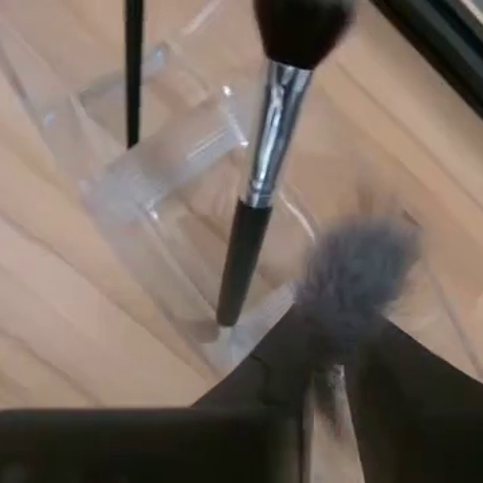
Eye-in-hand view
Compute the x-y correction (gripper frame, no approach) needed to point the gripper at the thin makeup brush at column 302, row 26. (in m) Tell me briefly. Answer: Go 0.007 metres left and 0.068 metres up.
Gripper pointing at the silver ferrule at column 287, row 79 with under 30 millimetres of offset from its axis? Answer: No
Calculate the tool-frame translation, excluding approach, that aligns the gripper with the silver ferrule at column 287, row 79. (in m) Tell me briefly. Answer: You'd move 0.011 metres left and 0.056 metres up.
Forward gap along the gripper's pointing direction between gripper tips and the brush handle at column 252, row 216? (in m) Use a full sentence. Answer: Looking down the gripper's axis, the fingertips are behind the brush handle at column 252, row 216 by 0.042 metres.
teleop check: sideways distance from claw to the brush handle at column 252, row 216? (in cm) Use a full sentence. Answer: For the fingers to line up with the brush handle at column 252, row 216, the hand should shift 2.2 centimetres left.
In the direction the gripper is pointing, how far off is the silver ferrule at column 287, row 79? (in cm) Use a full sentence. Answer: The remaining forward travel before the fingers are even with the silver ferrule at column 287, row 79 is 2.5 centimetres.
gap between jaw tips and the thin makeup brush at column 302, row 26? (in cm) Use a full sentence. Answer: From the end effector fingertips to the thin makeup brush at column 302, row 26 it is 7.0 centimetres.
